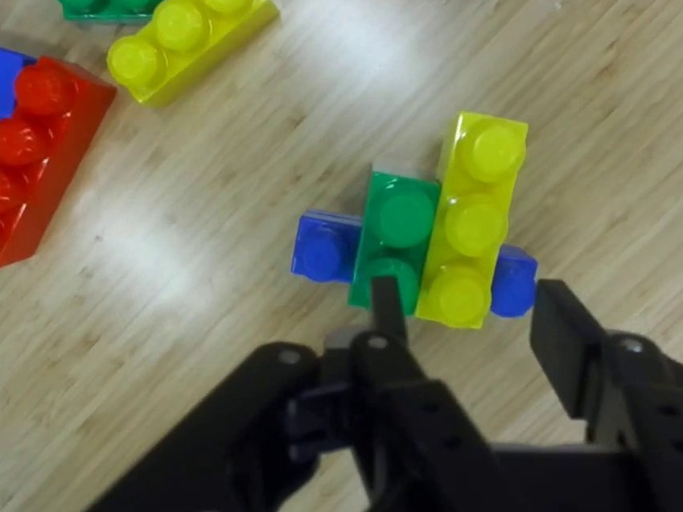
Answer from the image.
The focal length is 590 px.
How much jaw opening does the yellow stub at x=485, y=142 require? Reply in plain English.
Answer:
Edge to edge, the yellow stub at x=485, y=142 spans 3.0 cm.
Estimate depth: the yellow stub at x=485, y=142. Reply in plain English.
Answer:
The range from the camera to the yellow stub at x=485, y=142 is 23.9 cm.
Along its longest axis, how long is the yellow stub at x=485, y=142? Reply in plain English.
Answer:
At its longest, the yellow stub at x=485, y=142 measures roughly 8.9 cm.
What's the spatial distance between the yellow stub at x=485, y=142 and the green brick at x=400, y=197? Reply in plain English.
Answer:
Between the yellow stub at x=485, y=142 and the green brick at x=400, y=197, the distance is 4.1 cm.
